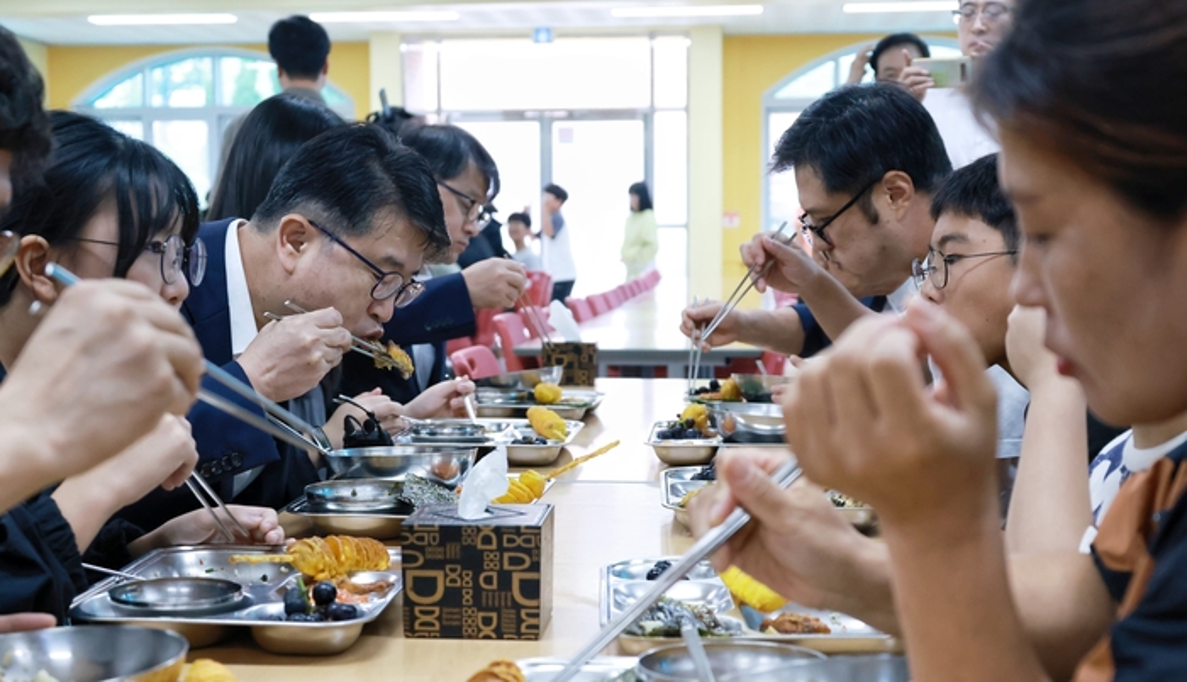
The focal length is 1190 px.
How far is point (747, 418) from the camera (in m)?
2.95
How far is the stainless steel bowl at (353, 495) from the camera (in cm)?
206.1
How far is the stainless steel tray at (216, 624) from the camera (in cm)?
142.8
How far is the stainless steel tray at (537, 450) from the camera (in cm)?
264.6
